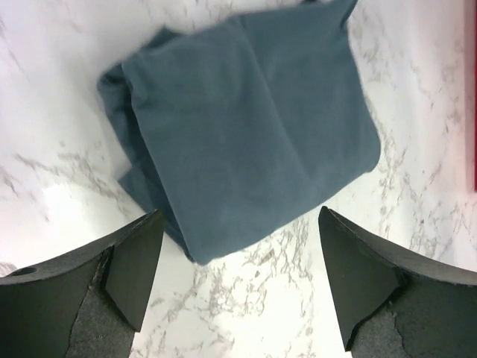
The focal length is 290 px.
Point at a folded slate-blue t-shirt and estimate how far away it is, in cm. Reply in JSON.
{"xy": [246, 120], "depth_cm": 24.9}
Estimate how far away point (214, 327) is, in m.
0.319
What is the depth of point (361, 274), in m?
0.096
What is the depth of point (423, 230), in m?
0.463
